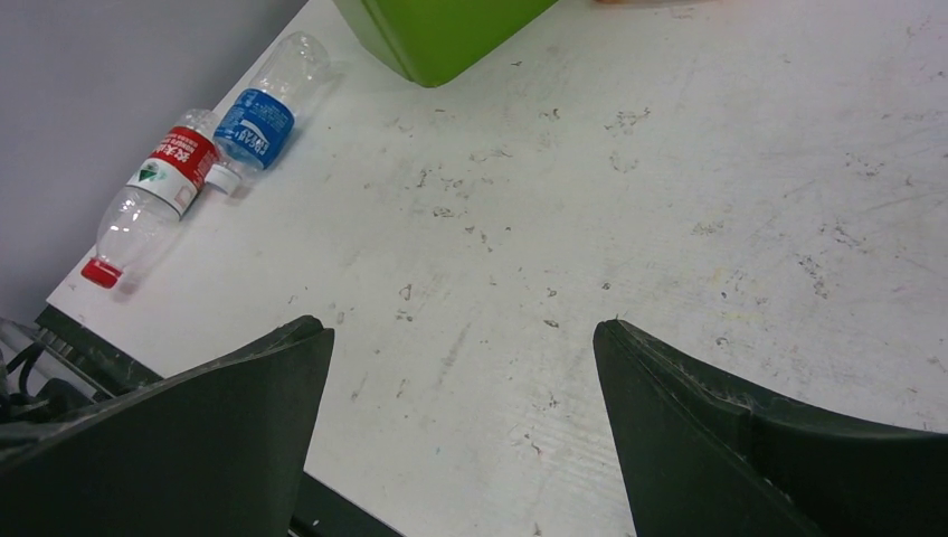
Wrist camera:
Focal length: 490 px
end effector to the green bin located at (429,36) axial: 39.9 cm.
the green bin located at (429,36) offset left or right: Left by 3.6 cm.
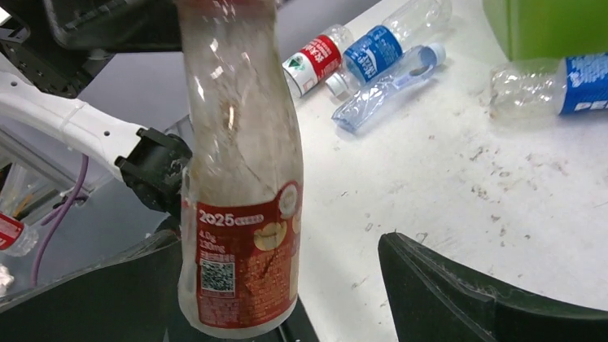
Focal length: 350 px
end effector to the blue label located at (600,81) axial: 21.5 cm.
the bottle located at (242,181) offset left or right: Left by 1.1 cm.
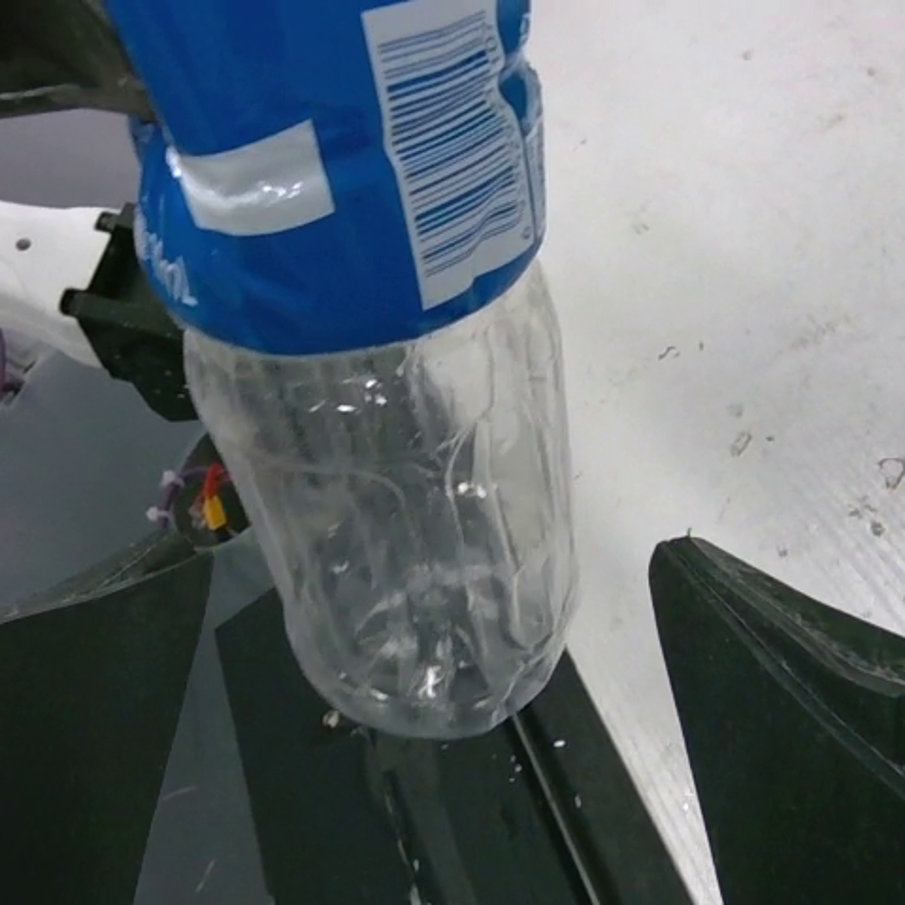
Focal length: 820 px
the blue-labelled bottle located at (340,198) offset left or right: Left by 0.8 cm.
